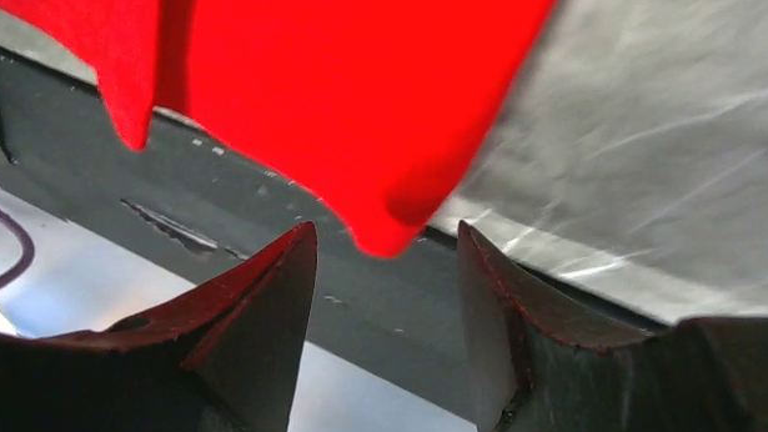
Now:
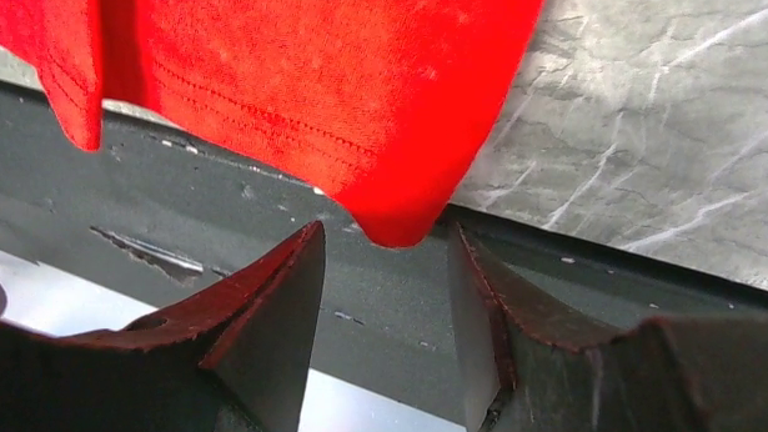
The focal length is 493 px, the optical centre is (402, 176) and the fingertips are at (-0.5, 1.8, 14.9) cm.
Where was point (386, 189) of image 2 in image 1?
[376, 209]
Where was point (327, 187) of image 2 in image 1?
[328, 198]
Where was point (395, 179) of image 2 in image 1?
[384, 202]
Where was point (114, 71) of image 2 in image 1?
[163, 87]
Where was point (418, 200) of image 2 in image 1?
[402, 218]
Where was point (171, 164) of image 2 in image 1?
[199, 158]
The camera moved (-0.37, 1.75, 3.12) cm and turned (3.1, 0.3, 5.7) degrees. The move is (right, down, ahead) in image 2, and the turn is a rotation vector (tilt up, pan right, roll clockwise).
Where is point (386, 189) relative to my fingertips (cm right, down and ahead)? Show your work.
In image 1: (376, 209)
Lens distortion: small
With the camera's turn undone = (376, 209) rotated by (-3.1, -0.3, -5.7) degrees = (378, 238)
Disparity in y = 238 - 189 = 49 px
Pixels from centre = 238 - 176 = 62 px
Depth = (focal length * move down - pixels from centre * move ahead) / disparity = (493 * 1.75 - 62 * 3.12) / 49 = (862.75 - 193.44) / 49 = 669.31 / 49 = 13.7 cm
Right of the camera = (x - centre x) * depth / focal length = (386 - 402) * 13.7 / 493 = -0.4 cm
Down from the camera = (y - centre y) * depth / focal length = (189 - 176) * 13.7 / 493 = 0.4 cm
Offset = (right, down, depth) - fingertips = (-0.4, 0.4, 13.7) - (-0.5, 1.8, 14.9) = (0.1, -1.4, -1.2) cm
Between the fingers? no
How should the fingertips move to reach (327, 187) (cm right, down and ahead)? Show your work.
In image 1: (328, 198)
Lens distortion: small
With the camera's turn undone = (328, 198) rotated by (-3.1, -0.3, -5.7) degrees = (329, 232)
Disparity in y = 232 - 187 = 45 px
Pixels from centre = 232 - 176 = 56 px
Depth = (focal length * move down - pixels from centre * move ahead) / disparity = (493 * 1.75 - 56 * 3.12) / 45 = (862.75 - 174.72) / 45 = 688.03 / 45 = 15.3 cm
Right of the camera = (x - centre x) * depth / focal length = (327 - 402) * 15.3 / 493 = -2.3 cm
Down from the camera = (y - centre y) * depth / focal length = (187 - 176) * 15.3 / 493 = 0.3 cm
Offset = (right, down, depth) - fingertips = (-2.3, 0.3, 15.3) - (-0.5, 1.8, 14.9) = (-1.8, -1.5, 0.4) cm
Between the fingers? maybe
